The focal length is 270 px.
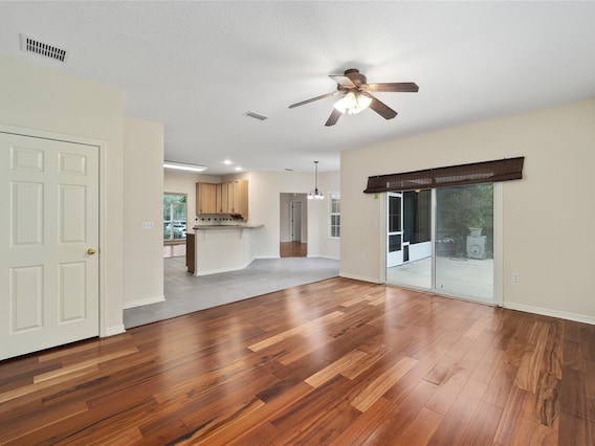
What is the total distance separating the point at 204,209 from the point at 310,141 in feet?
19.2

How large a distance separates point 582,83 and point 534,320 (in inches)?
111

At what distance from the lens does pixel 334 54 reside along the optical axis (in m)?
2.45

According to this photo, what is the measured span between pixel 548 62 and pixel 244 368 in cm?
396

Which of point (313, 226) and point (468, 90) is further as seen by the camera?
point (313, 226)

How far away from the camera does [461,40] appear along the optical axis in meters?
2.23

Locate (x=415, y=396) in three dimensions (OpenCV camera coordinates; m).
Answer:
(0.88, 1.29, 2.03)

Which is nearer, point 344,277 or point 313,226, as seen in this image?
point 344,277

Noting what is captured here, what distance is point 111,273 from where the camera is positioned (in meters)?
3.13

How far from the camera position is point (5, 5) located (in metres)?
1.96

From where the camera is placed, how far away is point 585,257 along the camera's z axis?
3381 millimetres

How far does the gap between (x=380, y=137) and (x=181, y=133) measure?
3566mm

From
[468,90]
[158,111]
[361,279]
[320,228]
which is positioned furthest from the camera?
[320,228]

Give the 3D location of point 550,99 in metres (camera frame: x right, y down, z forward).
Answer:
(3.13, -1.52, 3.34)

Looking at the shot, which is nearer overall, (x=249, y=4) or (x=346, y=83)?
(x=249, y=4)

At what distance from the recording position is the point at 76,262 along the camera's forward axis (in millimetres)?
2913

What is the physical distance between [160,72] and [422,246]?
4.86 metres

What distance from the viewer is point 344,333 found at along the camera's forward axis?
3.12 m

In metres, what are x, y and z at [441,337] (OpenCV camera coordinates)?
(1.59, 1.26, 3.01)

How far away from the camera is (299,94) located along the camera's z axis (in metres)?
3.26

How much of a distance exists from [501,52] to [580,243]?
8.85ft

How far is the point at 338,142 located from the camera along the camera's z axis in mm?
5381

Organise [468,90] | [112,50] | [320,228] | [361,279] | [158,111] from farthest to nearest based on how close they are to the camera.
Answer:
[320,228], [361,279], [158,111], [468,90], [112,50]
